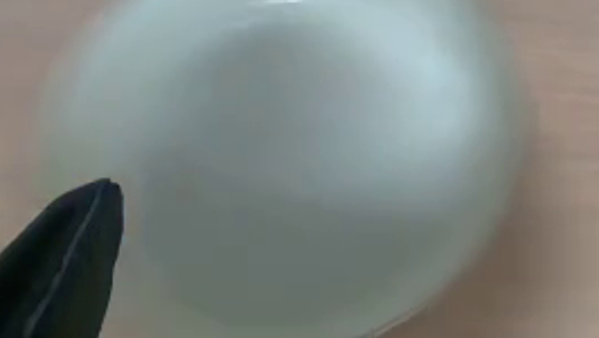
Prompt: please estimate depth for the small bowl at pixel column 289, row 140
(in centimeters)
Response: 27.0 cm

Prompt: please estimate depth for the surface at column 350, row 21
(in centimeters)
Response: 27.5 cm

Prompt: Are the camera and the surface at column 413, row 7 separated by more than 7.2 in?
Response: yes

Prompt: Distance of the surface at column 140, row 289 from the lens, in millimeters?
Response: 250 mm

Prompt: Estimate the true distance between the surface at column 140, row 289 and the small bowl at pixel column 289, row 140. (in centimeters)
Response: 7.4 cm

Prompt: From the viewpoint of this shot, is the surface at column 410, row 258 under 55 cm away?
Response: yes

